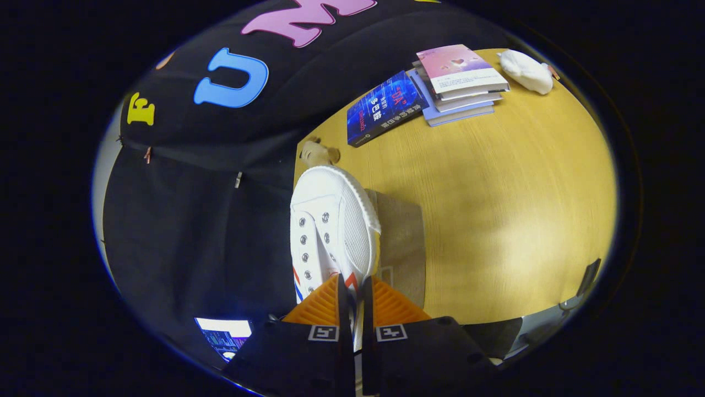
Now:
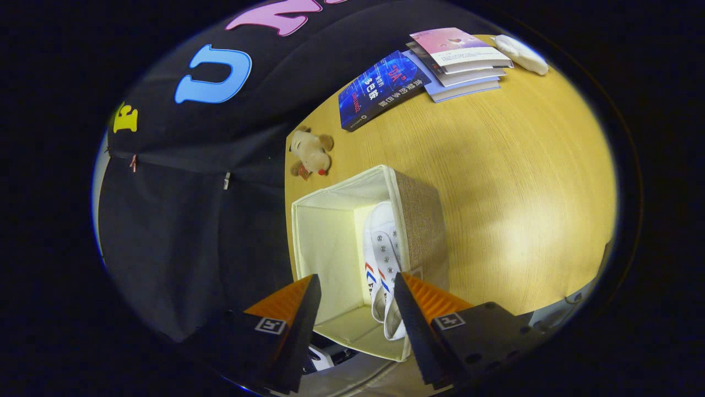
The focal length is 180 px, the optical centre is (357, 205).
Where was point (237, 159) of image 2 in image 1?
[250, 160]
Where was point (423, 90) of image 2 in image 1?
[421, 114]
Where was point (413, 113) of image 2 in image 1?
[411, 136]
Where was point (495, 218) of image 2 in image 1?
[470, 234]
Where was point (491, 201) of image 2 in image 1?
[467, 219]
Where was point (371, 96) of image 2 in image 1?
[375, 117]
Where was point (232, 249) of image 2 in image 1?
[238, 245]
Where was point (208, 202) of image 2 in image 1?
[218, 199]
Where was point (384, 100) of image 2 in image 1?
[386, 122]
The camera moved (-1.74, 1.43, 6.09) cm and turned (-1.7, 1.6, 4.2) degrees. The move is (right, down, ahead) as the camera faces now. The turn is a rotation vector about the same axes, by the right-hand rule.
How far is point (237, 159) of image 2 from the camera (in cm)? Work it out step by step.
Same point in image 1: (250, 160)
Lens distortion: too large to triangulate
Depth ≈ 83.3 cm
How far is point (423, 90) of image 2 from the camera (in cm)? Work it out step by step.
Same point in image 1: (421, 114)
Lens distortion: too large to triangulate
Depth ≈ 30.5 cm
